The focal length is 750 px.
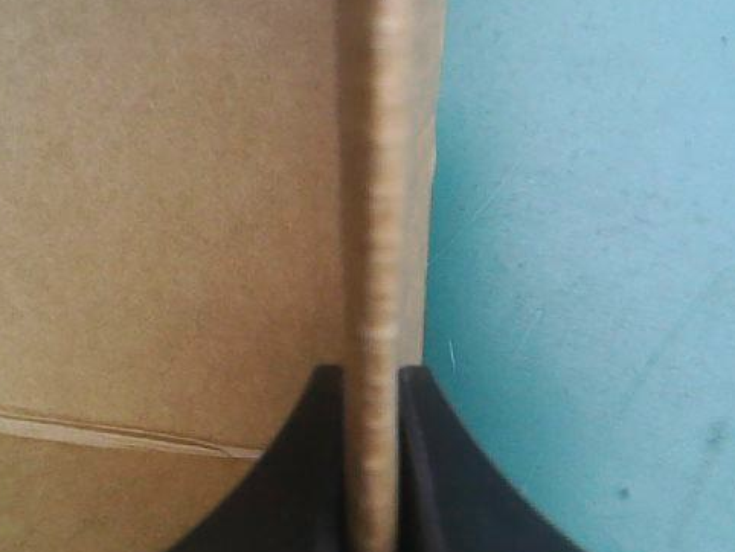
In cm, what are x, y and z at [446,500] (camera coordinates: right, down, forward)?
(0.8, 2.4, 8.3)

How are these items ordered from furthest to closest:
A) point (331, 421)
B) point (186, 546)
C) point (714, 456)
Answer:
1. point (714, 456)
2. point (331, 421)
3. point (186, 546)

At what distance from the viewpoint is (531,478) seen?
28.1 centimetres

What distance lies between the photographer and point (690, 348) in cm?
27.8

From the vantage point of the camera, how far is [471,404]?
0.285 m

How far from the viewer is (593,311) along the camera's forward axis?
0.282m

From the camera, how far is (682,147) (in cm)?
28.3

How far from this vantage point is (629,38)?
0.288 meters

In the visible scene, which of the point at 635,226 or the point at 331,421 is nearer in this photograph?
the point at 331,421

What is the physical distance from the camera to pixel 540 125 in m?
0.290

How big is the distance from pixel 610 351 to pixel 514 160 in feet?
0.261

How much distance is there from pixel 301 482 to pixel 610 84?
246 millimetres

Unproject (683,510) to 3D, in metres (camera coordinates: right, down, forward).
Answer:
(0.111, 0.082, 0.274)

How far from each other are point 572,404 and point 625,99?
0.117 m

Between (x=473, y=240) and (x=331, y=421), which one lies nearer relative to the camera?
(x=331, y=421)

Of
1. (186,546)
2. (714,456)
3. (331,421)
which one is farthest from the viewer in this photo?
(714,456)

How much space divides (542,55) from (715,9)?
6.7 cm

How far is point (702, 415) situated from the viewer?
276 millimetres

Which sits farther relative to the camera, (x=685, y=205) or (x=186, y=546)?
(x=685, y=205)

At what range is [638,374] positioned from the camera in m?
0.279

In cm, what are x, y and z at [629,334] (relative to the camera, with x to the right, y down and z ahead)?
(9.6, 2.1, 28.1)

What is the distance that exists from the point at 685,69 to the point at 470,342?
132 millimetres
